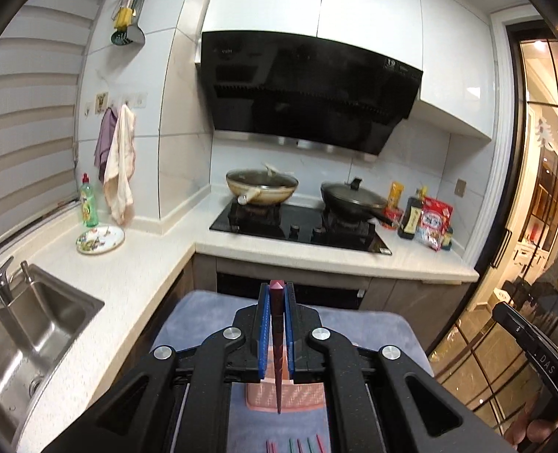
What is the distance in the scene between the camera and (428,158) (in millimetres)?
1155

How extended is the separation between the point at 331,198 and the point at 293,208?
1.002 ft

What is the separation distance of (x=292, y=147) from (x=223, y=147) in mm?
386

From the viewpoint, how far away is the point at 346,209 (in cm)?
91.3

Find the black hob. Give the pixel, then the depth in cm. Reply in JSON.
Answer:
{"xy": [297, 231], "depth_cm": 89.9}

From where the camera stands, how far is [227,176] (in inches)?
37.89

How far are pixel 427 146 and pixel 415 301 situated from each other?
930 mm

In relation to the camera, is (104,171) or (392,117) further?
(392,117)

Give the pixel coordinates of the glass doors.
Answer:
[489,344]

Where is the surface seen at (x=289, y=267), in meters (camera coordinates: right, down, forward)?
(0.038, 0.142, 0.786)

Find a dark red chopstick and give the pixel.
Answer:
[278, 363]

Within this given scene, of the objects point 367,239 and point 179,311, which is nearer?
point 179,311

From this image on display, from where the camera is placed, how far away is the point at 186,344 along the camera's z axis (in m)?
0.436

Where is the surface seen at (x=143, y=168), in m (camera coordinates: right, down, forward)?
(-0.470, -0.202, 0.668)

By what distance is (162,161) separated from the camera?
2.265 ft

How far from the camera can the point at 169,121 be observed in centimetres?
66.2

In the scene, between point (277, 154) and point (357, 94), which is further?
point (277, 154)

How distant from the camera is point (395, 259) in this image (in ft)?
2.768

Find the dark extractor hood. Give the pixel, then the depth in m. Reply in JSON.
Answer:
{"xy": [306, 101], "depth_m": 0.915}

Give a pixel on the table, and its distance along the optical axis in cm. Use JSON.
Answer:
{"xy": [368, 326], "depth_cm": 57.4}

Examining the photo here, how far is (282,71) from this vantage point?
731 mm

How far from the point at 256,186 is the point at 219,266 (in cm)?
33.7

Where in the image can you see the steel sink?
[36, 333]
